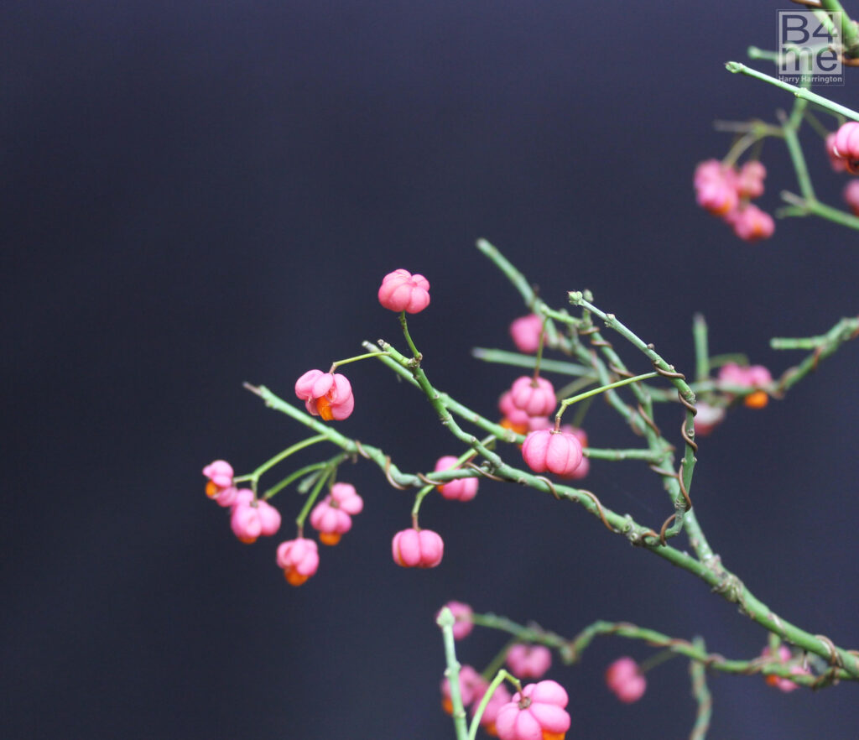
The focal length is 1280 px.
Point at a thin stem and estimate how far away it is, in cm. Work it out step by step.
Location: (529, 362)
Endpoints: (471, 351), (592, 372)
Size in the image = √((592 - 471)² + (372 - 351)²) = 123 px
Real size ≈ 3.3 cm
Depth = focal length × real size / size in the image = 1280 × 3.3 / 123 = 34.3 cm
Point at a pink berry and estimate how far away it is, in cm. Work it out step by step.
Location: (551, 452)
Endpoints: (523, 447), (580, 456)
Size in the image = √((580 - 523)² + (456 - 447)²) = 58 px
Real size ≈ 1.2 cm
Depth = focal length × real size / size in the image = 1280 × 1.2 / 58 = 26.5 cm
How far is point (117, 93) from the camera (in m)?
0.437
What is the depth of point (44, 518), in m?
0.435
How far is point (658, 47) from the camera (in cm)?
50.1
